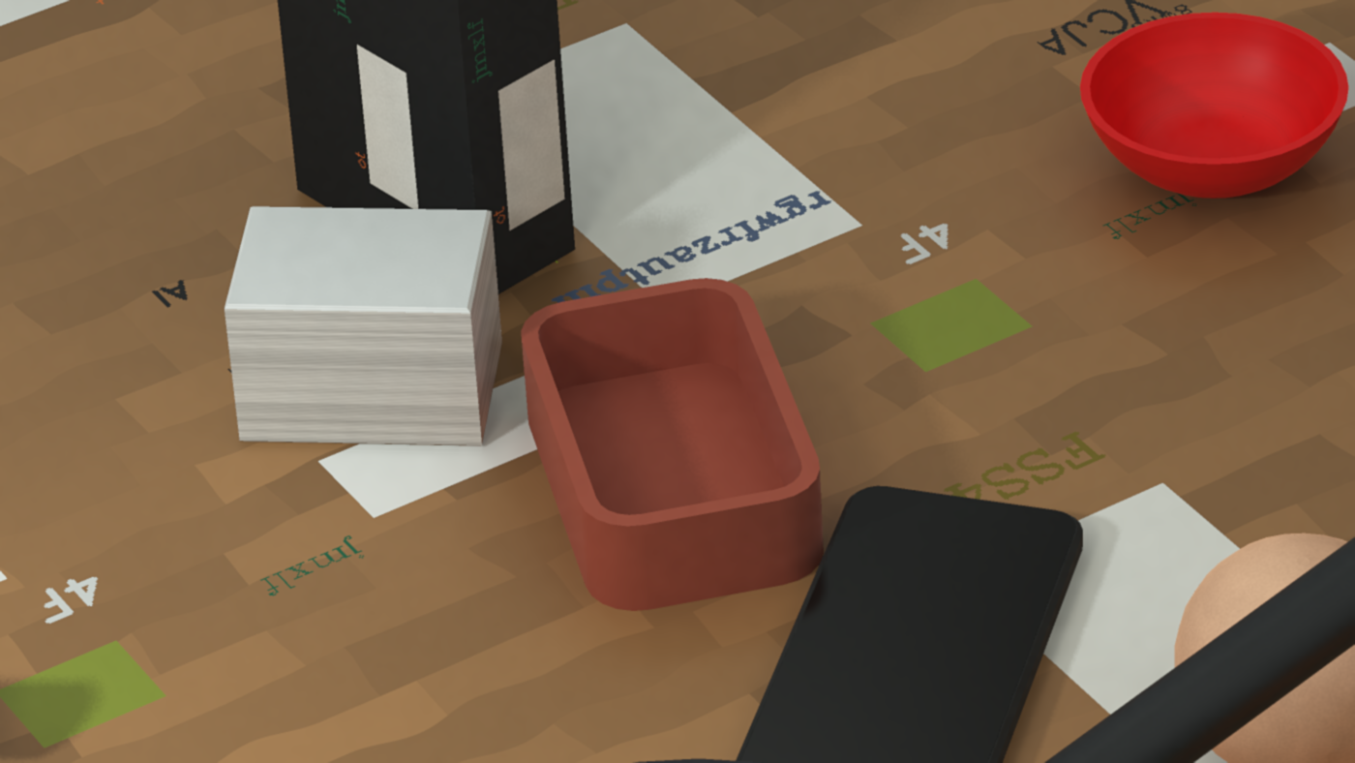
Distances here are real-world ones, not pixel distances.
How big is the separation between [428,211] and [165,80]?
0.586 ft

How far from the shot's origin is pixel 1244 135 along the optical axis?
6.080 feet

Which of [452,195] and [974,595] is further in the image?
[452,195]

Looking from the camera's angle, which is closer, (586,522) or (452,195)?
(586,522)

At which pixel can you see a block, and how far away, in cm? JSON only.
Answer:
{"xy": [364, 325], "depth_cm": 173.2}

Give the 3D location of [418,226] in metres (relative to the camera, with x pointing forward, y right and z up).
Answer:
(1.758, -0.075, 0.045)

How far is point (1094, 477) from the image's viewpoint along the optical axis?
1730mm

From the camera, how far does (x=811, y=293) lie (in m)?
1.806

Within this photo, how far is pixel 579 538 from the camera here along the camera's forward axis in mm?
1698

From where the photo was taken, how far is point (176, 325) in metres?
1.809

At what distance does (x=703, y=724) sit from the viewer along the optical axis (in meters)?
1.652

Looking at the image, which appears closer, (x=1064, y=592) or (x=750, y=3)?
(x=1064, y=592)

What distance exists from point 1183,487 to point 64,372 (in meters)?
0.332

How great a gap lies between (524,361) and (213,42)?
232 millimetres

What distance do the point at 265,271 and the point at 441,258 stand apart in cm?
5.0

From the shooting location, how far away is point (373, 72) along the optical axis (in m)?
1.796

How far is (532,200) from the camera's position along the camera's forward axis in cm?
180.5

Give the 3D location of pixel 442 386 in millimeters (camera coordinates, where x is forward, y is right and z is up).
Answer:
(1742, -67, -2)
